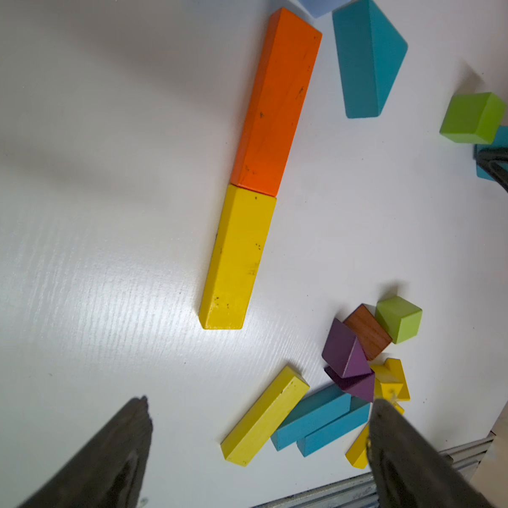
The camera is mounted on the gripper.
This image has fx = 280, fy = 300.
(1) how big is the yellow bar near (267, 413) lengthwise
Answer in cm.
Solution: 9.0
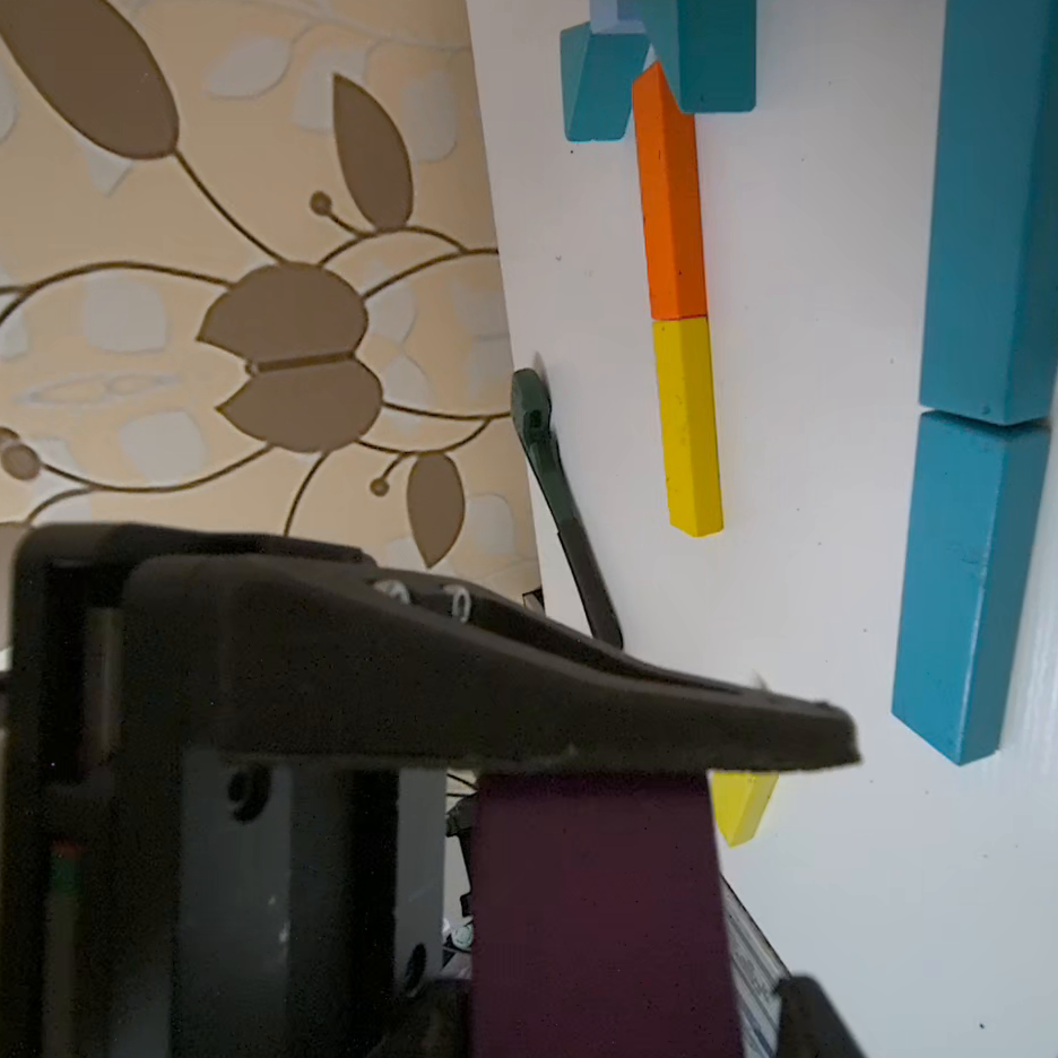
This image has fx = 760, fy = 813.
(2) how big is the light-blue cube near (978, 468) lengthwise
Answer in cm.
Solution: 8.5
